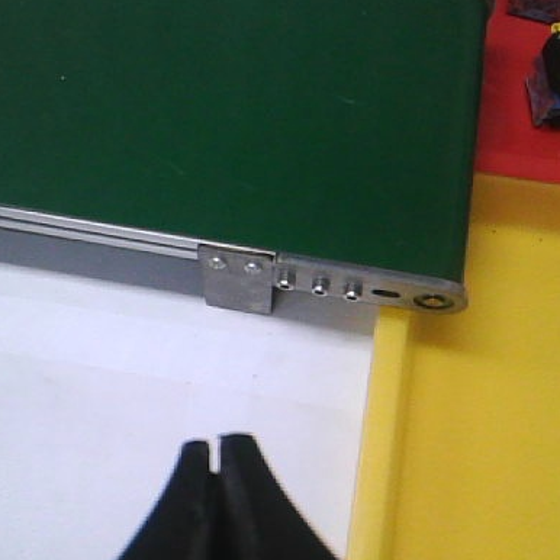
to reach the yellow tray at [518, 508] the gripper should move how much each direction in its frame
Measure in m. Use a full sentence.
Along the gripper's own axes, the yellow tray is offset from the fingertips by 0.132 meters to the right, 0.126 meters down and 0.163 meters forward.

